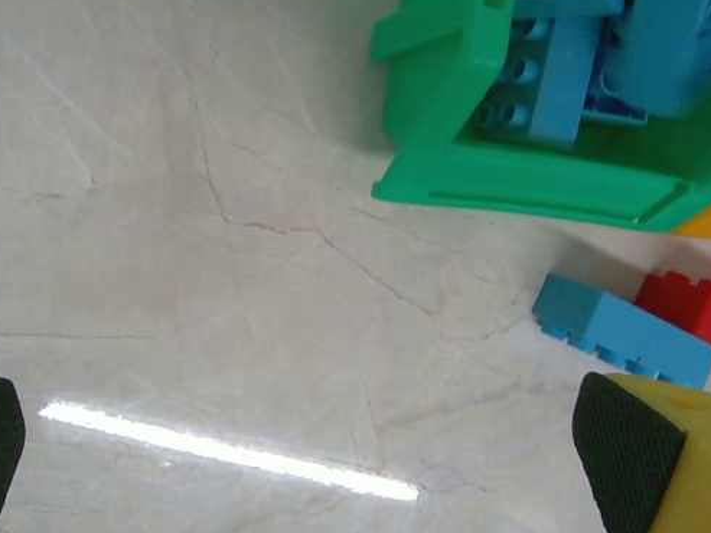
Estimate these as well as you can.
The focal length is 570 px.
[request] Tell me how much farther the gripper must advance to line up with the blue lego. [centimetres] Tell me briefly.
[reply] 9.9 cm more.
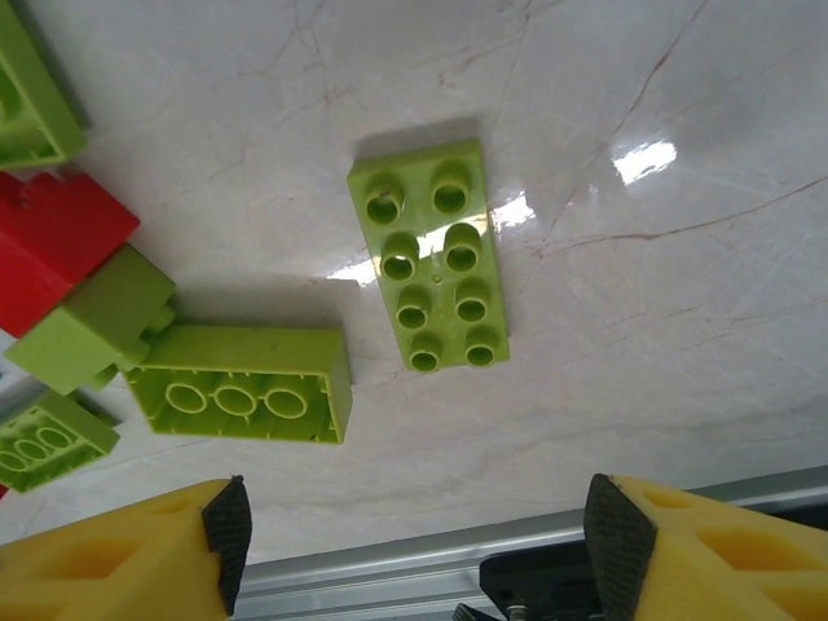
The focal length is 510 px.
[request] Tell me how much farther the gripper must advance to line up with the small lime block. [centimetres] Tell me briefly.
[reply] 4.9 cm more.
